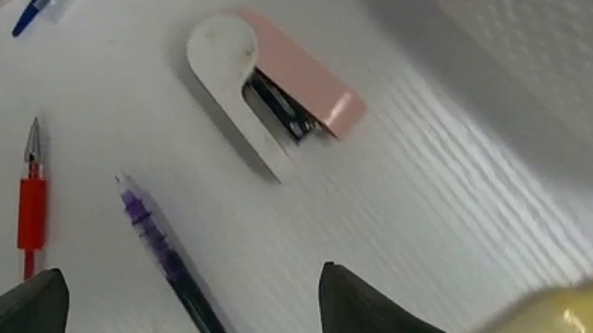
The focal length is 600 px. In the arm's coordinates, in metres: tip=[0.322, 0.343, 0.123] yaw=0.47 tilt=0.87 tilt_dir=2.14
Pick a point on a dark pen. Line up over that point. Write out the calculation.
Dark pen: pixel (165, 267)
Spot straight below the gripper: (228, 246)
Offset right in the picture ≈ -0.024 m
Offset up in the picture ≈ -0.008 m
Picture right, in the arm's axes = (cos(yaw), sin(yaw)) = (cos(0.47), sin(0.47)) = (0.892, 0.453)
Picture up, in the arm's axes = (-sin(yaw), cos(yaw)) = (-0.453, 0.892)
Move = offset right × picture right + offset up × picture up = -0.024 × (0.892, 0.453) + (-0.008) × (-0.453, 0.892) = (-0.018, -0.018) m
Goal = tip + move = (0.322, 0.343) + (-0.018, -0.018) = (0.304, 0.325) m
Length of the move = √((-0.018)² + (-0.018)²) = 0.025 m
Already lined up (within 0.02 m)? 0.025 ≥ 0.02, so no
